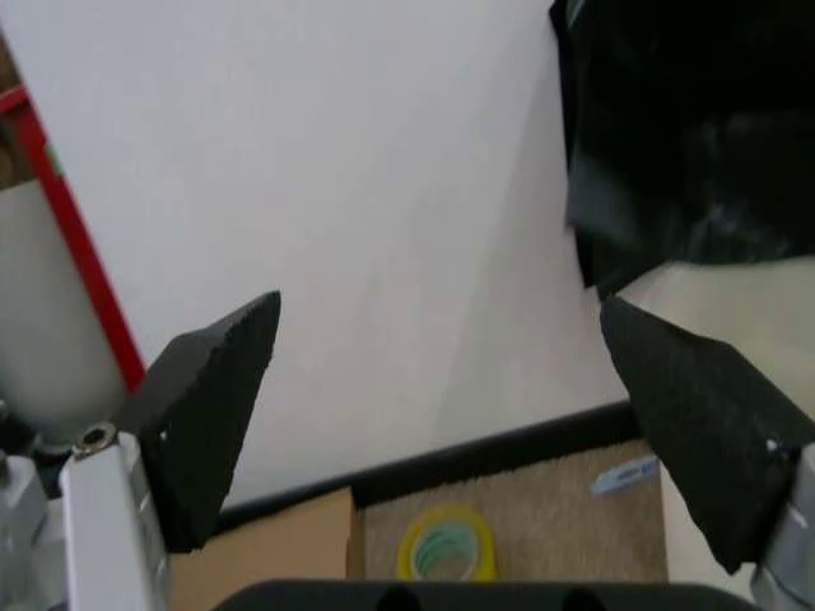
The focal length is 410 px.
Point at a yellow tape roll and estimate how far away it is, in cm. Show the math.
Location: (451, 528)
Edges: (402, 541), (492, 543)
Size in the image = √((492 − 402)² + (543 − 541)²) = 90 px
Real size ≈ 11.8 cm
Distance = focal length × real size / size in the image = 410 × 11.8 / 90 = 53.8 cm
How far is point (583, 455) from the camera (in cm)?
62.3
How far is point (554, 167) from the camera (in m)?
0.510
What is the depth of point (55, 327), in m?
0.794
